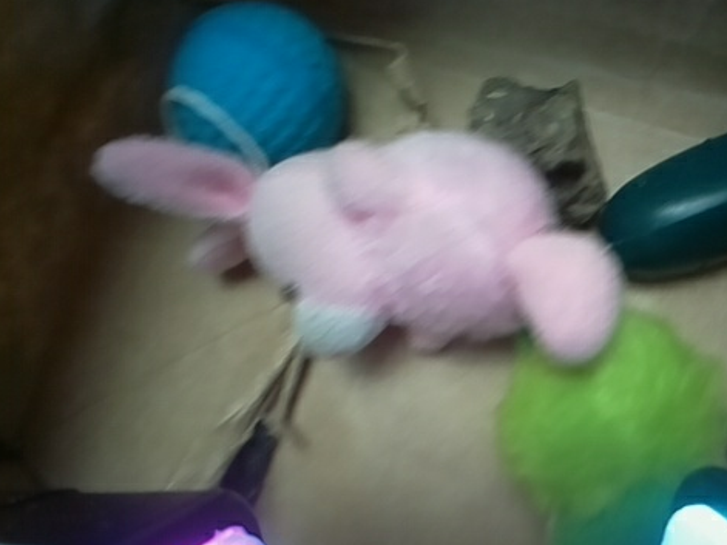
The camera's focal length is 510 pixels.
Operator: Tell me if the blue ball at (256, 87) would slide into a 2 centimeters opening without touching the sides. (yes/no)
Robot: No.
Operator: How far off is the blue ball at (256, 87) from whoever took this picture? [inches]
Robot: The distance from the camera to the blue ball at (256, 87) is 4.2 inches.
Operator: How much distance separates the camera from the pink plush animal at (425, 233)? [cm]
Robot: The pink plush animal at (425, 233) is at a depth of 8.9 centimeters.
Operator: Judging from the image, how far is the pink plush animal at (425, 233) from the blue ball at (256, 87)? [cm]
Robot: The actual distance between the pink plush animal at (425, 233) and the blue ball at (256, 87) is close to 5.5 centimeters.
